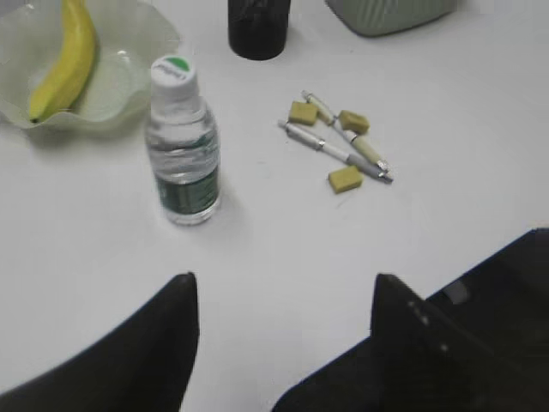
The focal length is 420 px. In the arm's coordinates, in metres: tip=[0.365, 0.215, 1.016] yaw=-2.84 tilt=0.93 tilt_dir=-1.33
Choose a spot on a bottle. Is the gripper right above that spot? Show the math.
Bottle: at (182, 146)
Spot straight below the gripper: (252, 406)
Offset right in the image ≈ -0.062 m
Offset up in the image ≈ 0.161 m
Image right, in the arm's axes = (cos(yaw), sin(yaw)) = (cos(-2.84), sin(-2.84)) = (-0.955, -0.297)
Image up, in the arm's axes = (-sin(yaw), cos(yaw)) = (0.297, -0.955)
Move = offset right × image right + offset up × image up = -0.062 × (-0.955, -0.297) + 0.161 × (0.297, -0.955) = (0.107, -0.135) m
New position = tip + move = (0.365, 0.215) + (0.107, -0.135) = (0.472, 0.080) m
Distance to move = √(0.107² + (-0.135)²) = 0.172 m
Lined up (within 0.02 m)? 0.172 ≥ 0.02, so no
